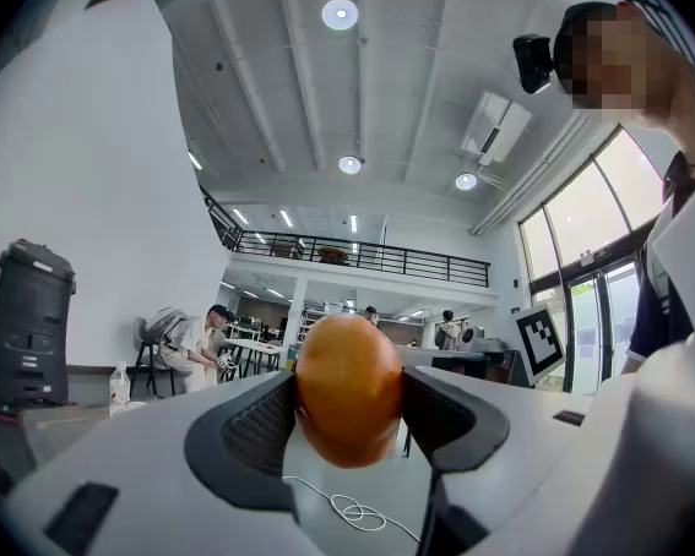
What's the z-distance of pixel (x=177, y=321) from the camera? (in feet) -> Around 4.6 ft
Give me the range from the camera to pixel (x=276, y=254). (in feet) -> Around 17.7 ft
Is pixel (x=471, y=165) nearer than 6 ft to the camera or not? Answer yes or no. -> No
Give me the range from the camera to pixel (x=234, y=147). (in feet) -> Around 15.5 ft
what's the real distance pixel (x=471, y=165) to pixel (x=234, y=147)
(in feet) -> Around 23.4 ft
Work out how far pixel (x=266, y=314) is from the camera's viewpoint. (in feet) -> Around 24.7 ft
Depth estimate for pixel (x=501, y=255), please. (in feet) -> Around 14.0 ft
